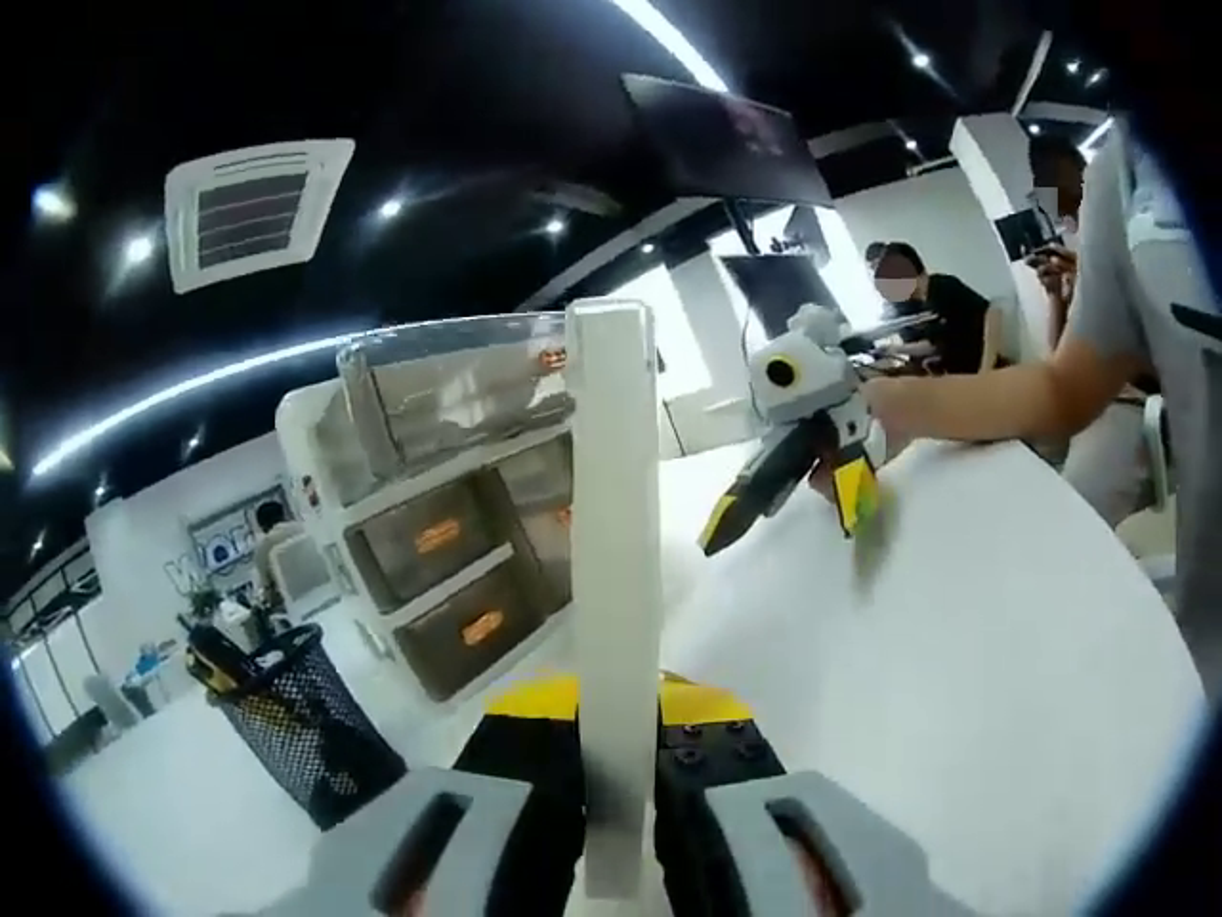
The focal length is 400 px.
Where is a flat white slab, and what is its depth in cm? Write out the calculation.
Location: (615, 574)
Endpoints: (574, 600), (661, 598)
Size in the image = √((661 − 574)² + (600 − 598)²) = 87 px
Physical size ≈ 1.6 cm
Depth = focal length × physical size / size in the image = 400 × 1.6 / 87 = 7.4 cm
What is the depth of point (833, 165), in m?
2.687
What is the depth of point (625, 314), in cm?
7.3
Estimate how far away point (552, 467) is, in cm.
34.4
